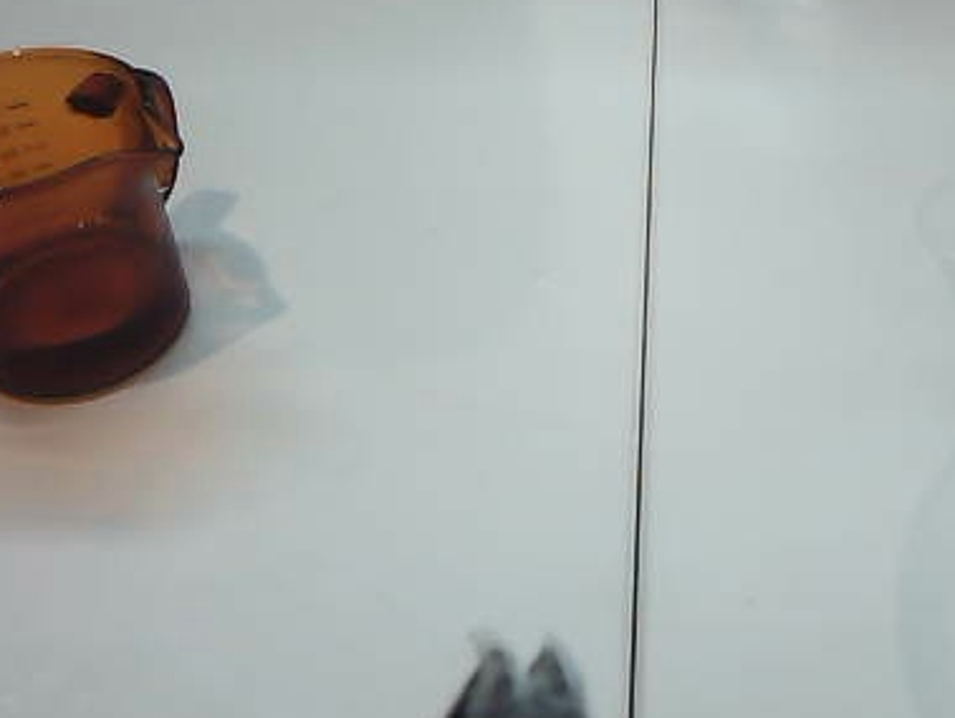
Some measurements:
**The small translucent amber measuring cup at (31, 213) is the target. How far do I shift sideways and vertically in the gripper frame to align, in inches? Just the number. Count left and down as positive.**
(4.5, 1.5)

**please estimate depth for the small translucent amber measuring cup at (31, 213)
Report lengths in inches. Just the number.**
9.2

